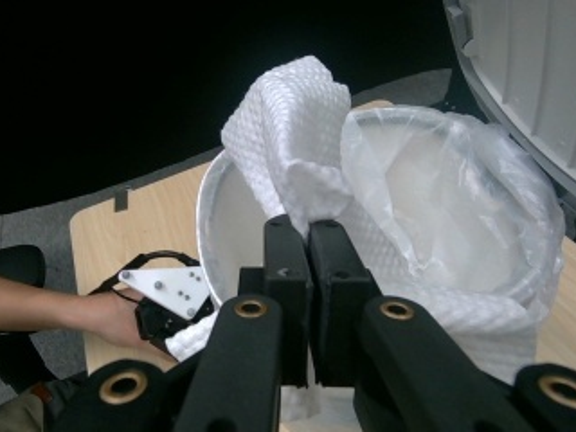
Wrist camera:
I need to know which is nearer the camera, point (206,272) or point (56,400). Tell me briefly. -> Looking at point (206,272) and point (56,400), what sits nearer the lens is point (206,272).
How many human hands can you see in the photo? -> One hand
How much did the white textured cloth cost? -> I can't tell the cloth's price from the photo.
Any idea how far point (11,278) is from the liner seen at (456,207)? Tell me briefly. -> The vector from point (11,278) to the liner seen at (456,207) has a length of 52.2 centimeters.
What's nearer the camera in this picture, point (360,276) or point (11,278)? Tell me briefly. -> Between point (360,276) and point (11,278), the lens is nearest to point (360,276).
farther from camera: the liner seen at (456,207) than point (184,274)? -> no
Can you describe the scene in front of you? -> My black gripper is over a light wooden table, at a piece of white textured cloth. Two round containers are on the table, and the one on the right has a translucent plastic bag in it. A person's arm reaches in from the left beside a black device with a white triangular plate.
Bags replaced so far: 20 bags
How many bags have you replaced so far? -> 20 bags
